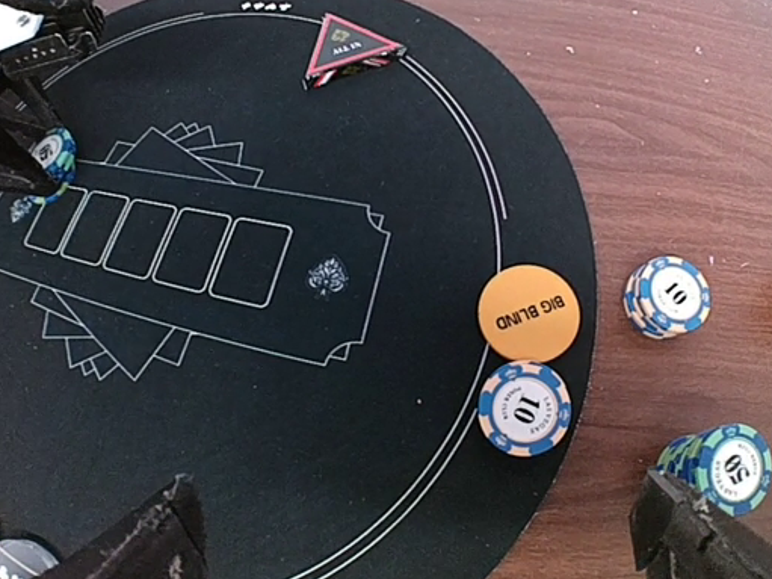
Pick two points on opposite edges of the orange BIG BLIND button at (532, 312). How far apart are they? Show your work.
True span ≈ 4.8 cm
Edge pixels: (479, 308), (579, 317)
Span in pixels = sqrt((579 - 479)^2 + (317 - 308)^2) = 100 px
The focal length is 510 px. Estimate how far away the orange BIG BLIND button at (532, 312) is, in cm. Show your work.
Depth = focal length * true span / span in pixels = 510 * 4.8 / 100 = 24.5 cm
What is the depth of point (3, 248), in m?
0.25
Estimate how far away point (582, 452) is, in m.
0.21
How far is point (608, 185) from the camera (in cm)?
27.6
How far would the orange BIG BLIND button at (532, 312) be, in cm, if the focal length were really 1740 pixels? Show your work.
Depth = focal length * true span / span in pixels = 1740 * 4.8 / 100 = 83.5 cm
